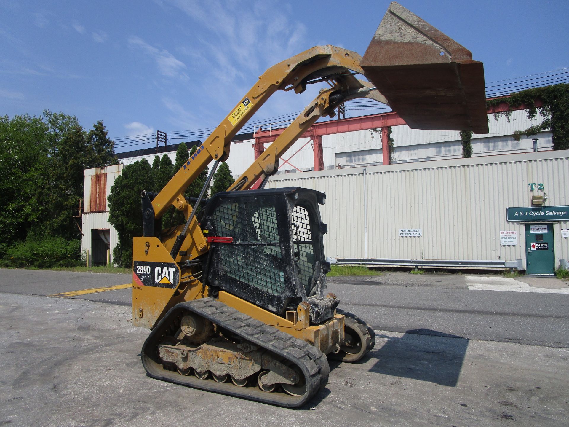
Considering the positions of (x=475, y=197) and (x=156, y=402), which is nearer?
(x=156, y=402)

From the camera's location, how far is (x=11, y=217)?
29719 millimetres

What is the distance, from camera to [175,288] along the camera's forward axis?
5453mm

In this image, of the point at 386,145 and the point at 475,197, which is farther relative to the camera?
the point at 386,145

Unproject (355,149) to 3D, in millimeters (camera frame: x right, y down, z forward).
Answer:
(6416, -5851, 38656)

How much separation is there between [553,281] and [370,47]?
14.6 metres

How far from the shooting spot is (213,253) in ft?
17.9

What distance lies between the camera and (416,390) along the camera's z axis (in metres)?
4.89

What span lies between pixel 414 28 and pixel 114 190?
20.3 m

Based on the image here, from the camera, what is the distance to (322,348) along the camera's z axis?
4.95m

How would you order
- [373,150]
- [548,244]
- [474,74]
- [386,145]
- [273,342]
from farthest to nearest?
[373,150] > [386,145] > [548,244] > [273,342] > [474,74]

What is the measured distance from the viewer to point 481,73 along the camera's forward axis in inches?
141

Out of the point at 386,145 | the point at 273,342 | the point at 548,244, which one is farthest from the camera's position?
the point at 386,145

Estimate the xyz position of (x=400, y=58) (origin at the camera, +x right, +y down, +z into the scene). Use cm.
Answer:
(99, -131, 362)

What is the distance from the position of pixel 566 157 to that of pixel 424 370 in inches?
575

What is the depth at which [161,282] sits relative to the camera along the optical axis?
5.57 meters

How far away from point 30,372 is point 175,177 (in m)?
3.22

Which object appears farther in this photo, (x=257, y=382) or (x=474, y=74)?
(x=257, y=382)

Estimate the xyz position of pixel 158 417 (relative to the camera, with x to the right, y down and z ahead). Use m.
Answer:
(-1.23, 1.99, 4.16)

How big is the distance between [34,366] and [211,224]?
10.6 ft

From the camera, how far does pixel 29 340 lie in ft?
24.3

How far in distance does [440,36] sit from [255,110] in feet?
8.84

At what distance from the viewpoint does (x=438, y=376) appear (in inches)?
213
